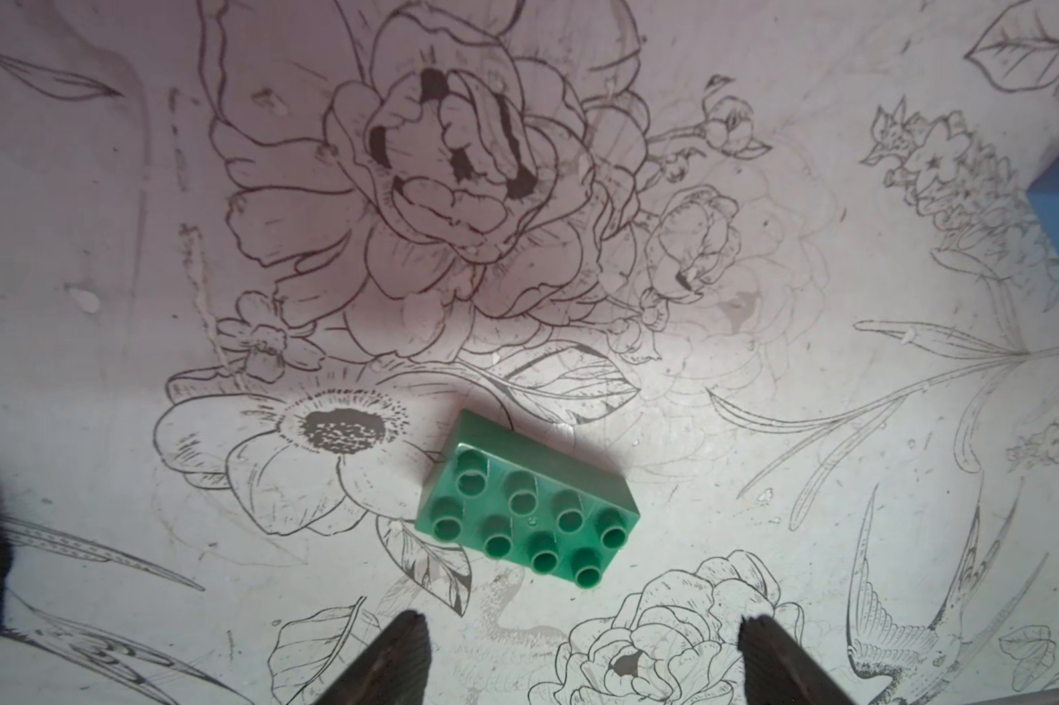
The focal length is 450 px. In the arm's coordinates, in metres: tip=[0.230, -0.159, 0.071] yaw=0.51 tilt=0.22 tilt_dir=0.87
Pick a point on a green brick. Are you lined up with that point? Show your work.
Green brick: at (514, 500)
Where the gripper would land: (560, 504)
Error right in the picture ≈ -0.013 m
Error up in the picture ≈ 0.003 m
Picture right, in the arm's axes = (cos(yaw), sin(yaw)) = (cos(0.51), sin(0.51)) = (0.873, 0.488)
Picture up, in the arm's axes = (-sin(yaw), cos(yaw)) = (-0.488, 0.873)
Move = error right × picture right + error up × picture up = -0.013 × (0.873, 0.488) + 0.003 × (-0.488, 0.873) = (-0.013, -0.004) m
New position = tip + move = (0.230, -0.159) + (-0.013, -0.004) = (0.217, -0.163) m
Distance to move = √((-0.013)² + (-0.004)²) = 0.014 m
Lined up (within 0.02 m)? 0.014 < 0.02, so yes
